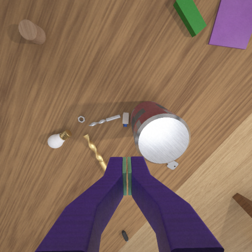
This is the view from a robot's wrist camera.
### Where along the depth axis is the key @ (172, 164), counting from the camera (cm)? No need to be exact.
31 centimeters.

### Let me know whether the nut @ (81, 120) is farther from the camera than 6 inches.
Yes.

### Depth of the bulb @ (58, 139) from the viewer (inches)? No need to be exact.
10 inches.

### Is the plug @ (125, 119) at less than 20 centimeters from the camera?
No.

